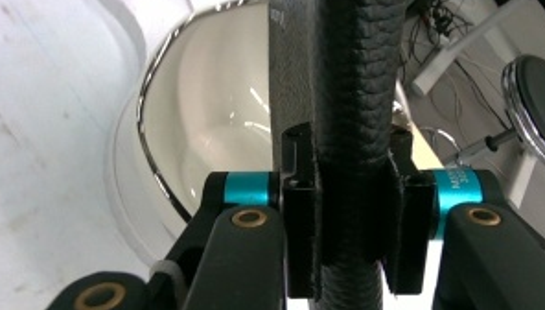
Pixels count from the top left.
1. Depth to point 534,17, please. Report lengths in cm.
140.8 centimeters.
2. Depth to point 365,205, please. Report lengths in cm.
9.1 centimeters.
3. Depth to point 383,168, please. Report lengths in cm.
9.0 centimeters.
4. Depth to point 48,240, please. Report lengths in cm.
20.0 centimeters.
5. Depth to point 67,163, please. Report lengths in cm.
22.0 centimeters.
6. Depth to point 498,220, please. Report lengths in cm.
6.8 centimeters.
